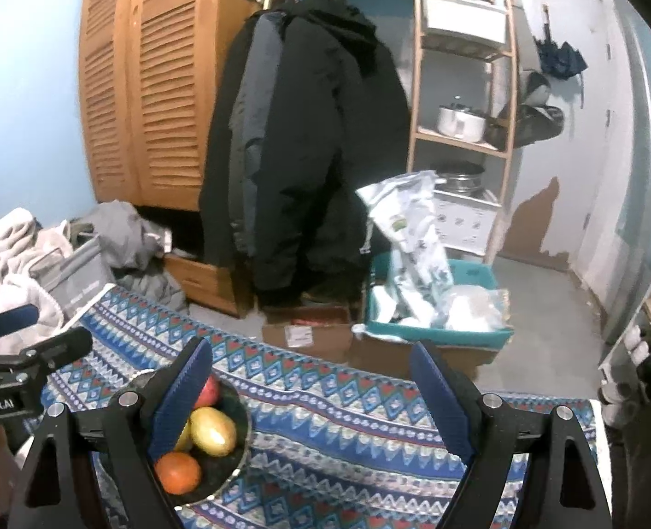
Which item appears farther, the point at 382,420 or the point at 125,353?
the point at 125,353

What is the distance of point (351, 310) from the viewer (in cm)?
90.2

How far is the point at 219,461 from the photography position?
295 millimetres

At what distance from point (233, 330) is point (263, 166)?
2.147ft

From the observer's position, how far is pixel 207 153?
653mm

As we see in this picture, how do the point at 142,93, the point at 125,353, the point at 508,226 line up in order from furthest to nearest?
the point at 508,226, the point at 142,93, the point at 125,353

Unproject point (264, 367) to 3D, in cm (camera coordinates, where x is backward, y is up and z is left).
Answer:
(-44.5, -17.2, 10.1)

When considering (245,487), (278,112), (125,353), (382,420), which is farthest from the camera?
(278,112)

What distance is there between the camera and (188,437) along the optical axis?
0.29 m

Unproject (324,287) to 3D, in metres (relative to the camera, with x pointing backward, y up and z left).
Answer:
(-1.024, -0.082, 0.005)

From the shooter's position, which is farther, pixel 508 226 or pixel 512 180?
pixel 508 226

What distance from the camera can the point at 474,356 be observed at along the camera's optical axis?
1.923 ft

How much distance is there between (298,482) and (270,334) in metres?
0.56

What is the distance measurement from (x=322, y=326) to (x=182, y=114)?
2.463 ft

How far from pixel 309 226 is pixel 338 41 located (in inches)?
19.02

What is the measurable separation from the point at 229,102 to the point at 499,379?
1.22 m

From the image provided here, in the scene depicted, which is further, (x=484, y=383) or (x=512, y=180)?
(x=512, y=180)

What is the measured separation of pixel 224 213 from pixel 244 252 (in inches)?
4.61

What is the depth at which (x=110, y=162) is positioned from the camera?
82.6cm

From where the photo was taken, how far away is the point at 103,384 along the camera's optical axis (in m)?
0.37

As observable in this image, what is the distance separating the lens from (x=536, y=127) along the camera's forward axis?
60.1cm

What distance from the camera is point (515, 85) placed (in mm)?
541

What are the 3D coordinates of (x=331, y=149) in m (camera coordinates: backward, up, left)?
(-0.589, 0.251, -0.014)
